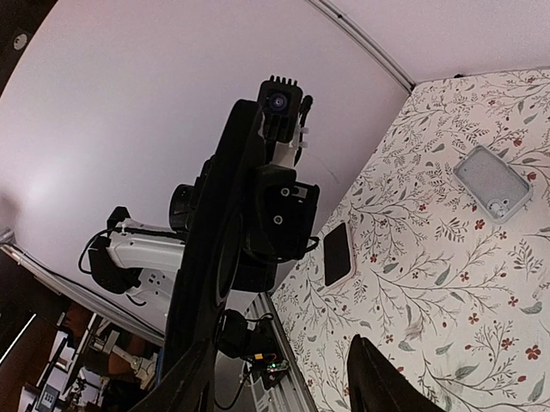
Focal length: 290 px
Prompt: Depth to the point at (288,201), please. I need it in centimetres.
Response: 21.9 cm

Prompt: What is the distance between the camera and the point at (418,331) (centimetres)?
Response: 34.2 cm

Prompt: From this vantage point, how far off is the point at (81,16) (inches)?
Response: 20.4 in

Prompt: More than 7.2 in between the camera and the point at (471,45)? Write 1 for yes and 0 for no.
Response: 1

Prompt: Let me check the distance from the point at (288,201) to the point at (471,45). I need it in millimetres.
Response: 558 mm

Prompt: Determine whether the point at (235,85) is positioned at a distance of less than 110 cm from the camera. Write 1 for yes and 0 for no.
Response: 1

